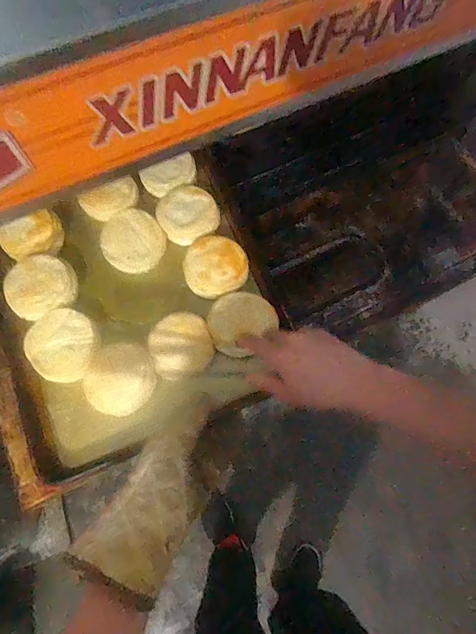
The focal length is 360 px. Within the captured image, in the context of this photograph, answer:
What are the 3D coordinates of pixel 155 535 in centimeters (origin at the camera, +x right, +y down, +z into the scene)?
(-9.0, 24.0, 39.6)

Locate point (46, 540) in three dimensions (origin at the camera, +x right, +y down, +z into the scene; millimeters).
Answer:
(-506, 592, 962)

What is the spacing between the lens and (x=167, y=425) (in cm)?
46.9

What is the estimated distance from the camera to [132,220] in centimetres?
60.8

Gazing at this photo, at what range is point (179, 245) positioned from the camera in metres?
0.617

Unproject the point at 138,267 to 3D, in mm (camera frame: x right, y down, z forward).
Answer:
(-166, -83, 615)

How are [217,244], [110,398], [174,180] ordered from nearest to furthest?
[110,398], [217,244], [174,180]

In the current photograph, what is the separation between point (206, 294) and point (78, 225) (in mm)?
285

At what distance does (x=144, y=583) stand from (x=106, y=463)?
0.202 metres

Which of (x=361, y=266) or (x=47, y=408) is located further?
(x=361, y=266)

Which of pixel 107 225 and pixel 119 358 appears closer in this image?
pixel 119 358

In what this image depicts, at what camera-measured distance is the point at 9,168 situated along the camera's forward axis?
0.956 ft

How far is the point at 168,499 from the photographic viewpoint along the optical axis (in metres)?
0.418

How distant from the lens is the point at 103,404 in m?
0.506

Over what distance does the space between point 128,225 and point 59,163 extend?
11.68 inches

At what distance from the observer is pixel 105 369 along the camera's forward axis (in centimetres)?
52.0

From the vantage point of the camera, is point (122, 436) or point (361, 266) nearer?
point (122, 436)

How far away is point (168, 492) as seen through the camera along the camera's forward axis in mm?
421

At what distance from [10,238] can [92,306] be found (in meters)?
0.170

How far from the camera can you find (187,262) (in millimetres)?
571

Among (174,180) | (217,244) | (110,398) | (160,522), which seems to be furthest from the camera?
(174,180)

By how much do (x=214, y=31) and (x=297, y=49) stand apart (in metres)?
0.084

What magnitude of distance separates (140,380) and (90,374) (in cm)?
7.1
